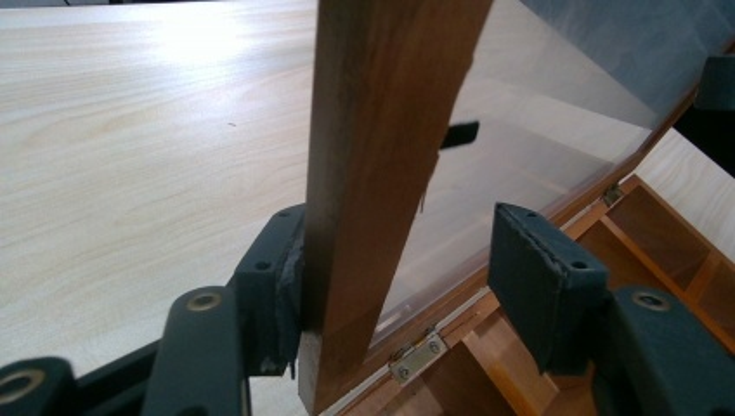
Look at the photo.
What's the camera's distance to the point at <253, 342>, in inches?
3 inches
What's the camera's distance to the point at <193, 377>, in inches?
2 inches
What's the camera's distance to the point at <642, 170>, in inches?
14 inches
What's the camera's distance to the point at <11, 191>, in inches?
7 inches
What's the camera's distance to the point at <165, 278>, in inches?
7 inches
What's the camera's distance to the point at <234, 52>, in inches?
11 inches
